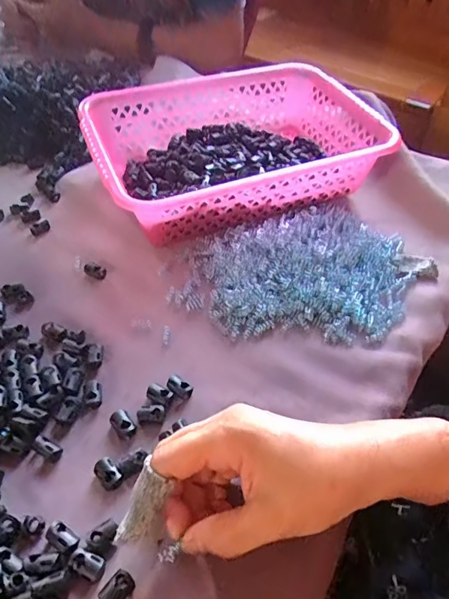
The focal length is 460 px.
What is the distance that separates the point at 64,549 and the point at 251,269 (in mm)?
264

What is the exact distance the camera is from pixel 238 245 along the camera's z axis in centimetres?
45.5

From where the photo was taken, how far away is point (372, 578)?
1.170ft

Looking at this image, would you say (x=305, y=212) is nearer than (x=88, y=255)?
No

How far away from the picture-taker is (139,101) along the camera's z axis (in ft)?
1.769

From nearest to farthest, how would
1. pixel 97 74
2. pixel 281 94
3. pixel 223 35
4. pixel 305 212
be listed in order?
pixel 305 212 < pixel 281 94 < pixel 97 74 < pixel 223 35

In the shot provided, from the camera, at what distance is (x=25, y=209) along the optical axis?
1.652 ft

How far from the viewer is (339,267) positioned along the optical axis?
43.0 centimetres

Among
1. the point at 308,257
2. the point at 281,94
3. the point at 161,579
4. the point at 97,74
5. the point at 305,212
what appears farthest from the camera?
the point at 97,74

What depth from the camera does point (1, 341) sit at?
1.232ft

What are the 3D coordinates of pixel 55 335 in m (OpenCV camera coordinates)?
(-0.142, 0.031, 0.384)

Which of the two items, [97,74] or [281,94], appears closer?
[281,94]

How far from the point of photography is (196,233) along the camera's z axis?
1.539ft

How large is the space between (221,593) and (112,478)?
3.79 inches

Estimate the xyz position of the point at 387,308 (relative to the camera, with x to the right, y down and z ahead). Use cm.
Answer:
(14.7, 0.8, 41.1)

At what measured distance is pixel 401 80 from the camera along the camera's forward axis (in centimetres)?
131.1

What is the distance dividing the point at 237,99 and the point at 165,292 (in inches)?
12.19

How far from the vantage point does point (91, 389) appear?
13.52 inches

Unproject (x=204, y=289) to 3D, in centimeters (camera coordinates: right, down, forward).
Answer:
(-1.8, -0.9, 42.3)

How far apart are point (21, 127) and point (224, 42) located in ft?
1.626

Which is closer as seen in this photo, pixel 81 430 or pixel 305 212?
pixel 81 430

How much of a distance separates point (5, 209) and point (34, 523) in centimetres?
34.8

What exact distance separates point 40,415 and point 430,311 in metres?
0.341
